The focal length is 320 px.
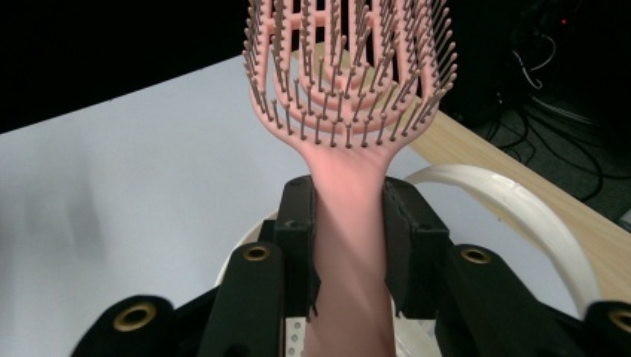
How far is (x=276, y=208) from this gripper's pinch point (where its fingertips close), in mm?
185

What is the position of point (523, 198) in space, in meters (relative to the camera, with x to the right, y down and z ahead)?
(0.065, 0.006, 0.101)

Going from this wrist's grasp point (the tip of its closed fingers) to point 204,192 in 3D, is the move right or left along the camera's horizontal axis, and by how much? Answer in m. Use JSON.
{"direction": "left", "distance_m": 0.116}

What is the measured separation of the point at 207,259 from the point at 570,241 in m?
0.242

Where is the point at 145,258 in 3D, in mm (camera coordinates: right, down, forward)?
(-142, 67, 270)

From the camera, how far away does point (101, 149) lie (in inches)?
14.29

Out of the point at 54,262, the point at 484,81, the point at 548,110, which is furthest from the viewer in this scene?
the point at 548,110

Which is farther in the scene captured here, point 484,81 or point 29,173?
point 484,81

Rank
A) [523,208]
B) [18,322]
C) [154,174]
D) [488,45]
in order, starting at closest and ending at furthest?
1. [523,208]
2. [18,322]
3. [154,174]
4. [488,45]

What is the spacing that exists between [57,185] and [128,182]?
7.4 cm

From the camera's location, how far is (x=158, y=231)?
11.29 inches

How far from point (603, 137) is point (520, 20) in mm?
586

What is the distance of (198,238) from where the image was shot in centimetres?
28.0

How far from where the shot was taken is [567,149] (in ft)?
4.054

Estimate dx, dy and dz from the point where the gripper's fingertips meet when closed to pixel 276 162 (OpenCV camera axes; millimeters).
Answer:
(-49, -23, 226)

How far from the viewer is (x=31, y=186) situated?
0.329 meters

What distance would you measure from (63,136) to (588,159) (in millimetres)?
1553

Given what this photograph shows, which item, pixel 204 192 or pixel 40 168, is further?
pixel 40 168

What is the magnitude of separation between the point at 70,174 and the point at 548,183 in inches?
19.51

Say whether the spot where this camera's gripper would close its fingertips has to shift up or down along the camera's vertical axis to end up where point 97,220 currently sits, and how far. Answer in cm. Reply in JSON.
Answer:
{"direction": "down", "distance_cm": 3.3}

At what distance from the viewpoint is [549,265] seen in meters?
0.250

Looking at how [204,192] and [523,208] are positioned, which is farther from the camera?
[204,192]

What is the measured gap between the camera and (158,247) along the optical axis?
27.6 cm

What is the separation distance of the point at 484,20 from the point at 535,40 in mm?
361

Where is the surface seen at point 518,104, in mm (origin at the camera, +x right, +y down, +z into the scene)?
(896, -323, 1414)

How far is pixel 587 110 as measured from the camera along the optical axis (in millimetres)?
1351

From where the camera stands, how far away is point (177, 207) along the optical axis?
0.999 ft
